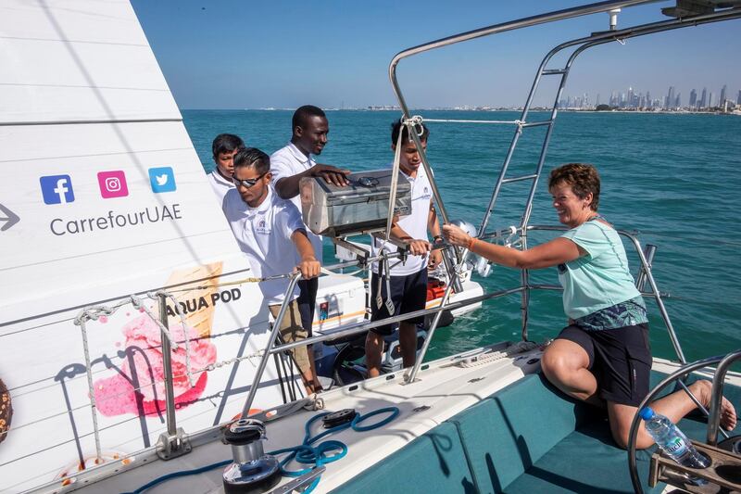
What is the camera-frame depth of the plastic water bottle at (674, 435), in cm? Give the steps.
Edge pixels: (642, 408), (699, 468)
Actual size across the view ≈ 27.2 cm
Apparent size = √((699 - 642)² + (468 - 408)²) = 83 px
Focal length ≈ 530 px
Distance from the camera = focal length · actual size / apparent size = 530 · 27.2 / 83 = 173.7 cm
